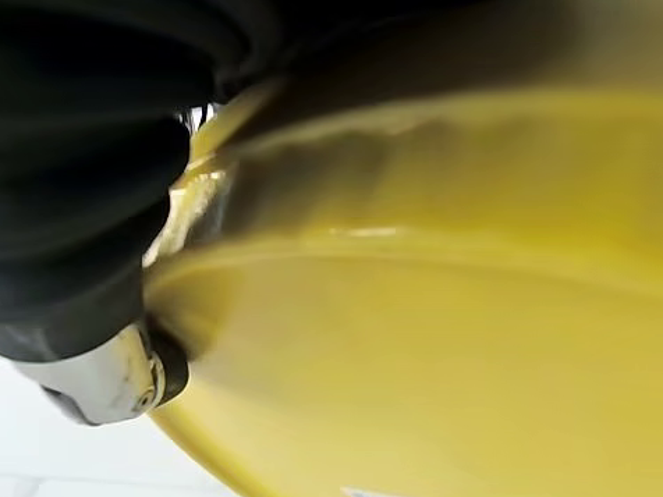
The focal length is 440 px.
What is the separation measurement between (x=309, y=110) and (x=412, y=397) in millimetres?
59

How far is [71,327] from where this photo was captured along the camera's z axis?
0.06m

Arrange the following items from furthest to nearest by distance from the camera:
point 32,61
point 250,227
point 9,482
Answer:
point 9,482 > point 250,227 > point 32,61

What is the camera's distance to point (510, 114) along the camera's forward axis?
2.20 inches

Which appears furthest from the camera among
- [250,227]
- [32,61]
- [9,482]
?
[9,482]

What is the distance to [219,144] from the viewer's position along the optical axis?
0.257ft

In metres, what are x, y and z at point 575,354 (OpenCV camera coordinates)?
(0.034, 0.015, 0.064)

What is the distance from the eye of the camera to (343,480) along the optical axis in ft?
0.44

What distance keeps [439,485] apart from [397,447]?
0.02 meters

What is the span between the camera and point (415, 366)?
0.08m

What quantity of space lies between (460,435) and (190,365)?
67mm

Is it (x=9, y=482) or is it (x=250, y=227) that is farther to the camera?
(x=9, y=482)

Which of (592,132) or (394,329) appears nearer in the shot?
(592,132)

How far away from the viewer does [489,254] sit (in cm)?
5.0

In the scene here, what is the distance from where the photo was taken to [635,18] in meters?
0.06

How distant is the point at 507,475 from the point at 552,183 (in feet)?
0.26

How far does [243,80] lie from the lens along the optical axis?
7.3 cm

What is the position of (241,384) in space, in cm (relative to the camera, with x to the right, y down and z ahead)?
(-2.4, 3.6, 11.2)

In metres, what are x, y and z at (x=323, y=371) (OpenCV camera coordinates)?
(-0.001, 0.027, 0.094)

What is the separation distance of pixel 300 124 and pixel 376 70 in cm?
1.3

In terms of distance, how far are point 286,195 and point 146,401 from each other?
0.198 feet

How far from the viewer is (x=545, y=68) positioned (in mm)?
56

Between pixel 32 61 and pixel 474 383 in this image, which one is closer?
pixel 32 61
